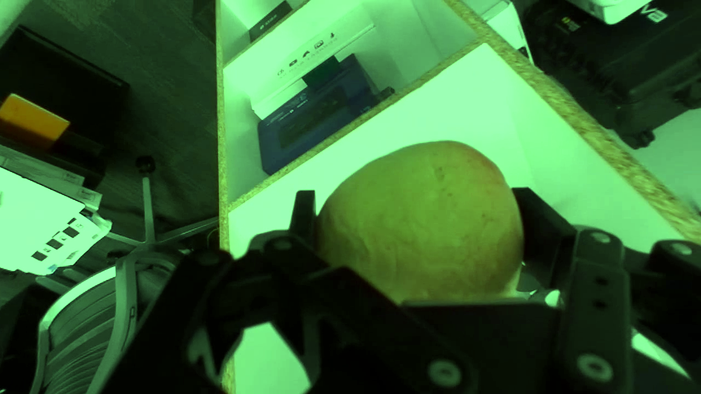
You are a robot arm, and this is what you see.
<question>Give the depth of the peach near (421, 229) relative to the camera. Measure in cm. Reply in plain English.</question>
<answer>From where the picture was taken, the peach near (421, 229) is about 12.7 centimetres away.</answer>
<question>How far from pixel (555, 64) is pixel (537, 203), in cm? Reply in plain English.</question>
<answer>The actual distance between pixel (537, 203) and pixel (555, 64) is close to 178.3 centimetres.</answer>
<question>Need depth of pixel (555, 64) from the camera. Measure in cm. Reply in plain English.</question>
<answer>Relative to the camera, pixel (555, 64) sits at a depth of 165.1 centimetres.</answer>
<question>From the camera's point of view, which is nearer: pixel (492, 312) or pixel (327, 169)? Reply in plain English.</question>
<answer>Of pixel (492, 312) and pixel (327, 169), the one in front from the camera's view is pixel (492, 312).</answer>
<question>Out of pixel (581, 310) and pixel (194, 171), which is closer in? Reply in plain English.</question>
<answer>Of the two, pixel (581, 310) and pixel (194, 171), the one nearest the camera is pixel (581, 310).</answer>
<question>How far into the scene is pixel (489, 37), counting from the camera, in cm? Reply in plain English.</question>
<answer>The distance from the camera to pixel (489, 37) is 34.4 centimetres.</answer>
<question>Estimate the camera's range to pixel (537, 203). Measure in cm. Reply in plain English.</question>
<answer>Along the camera's viewing axis, pixel (537, 203) is 14.2 centimetres out.</answer>
